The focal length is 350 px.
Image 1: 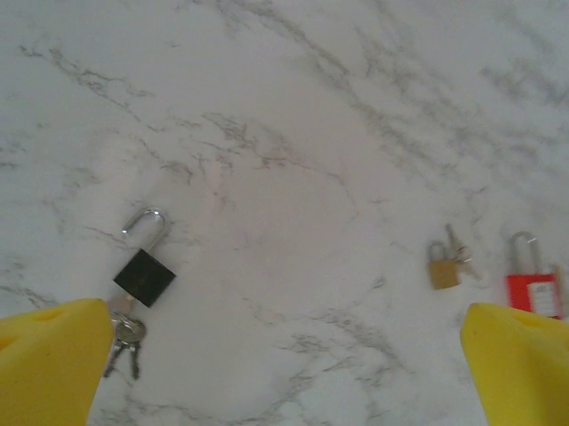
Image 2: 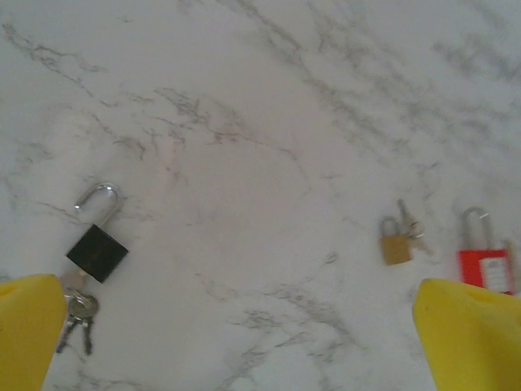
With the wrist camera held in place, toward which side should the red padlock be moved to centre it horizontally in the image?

left

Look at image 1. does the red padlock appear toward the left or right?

right

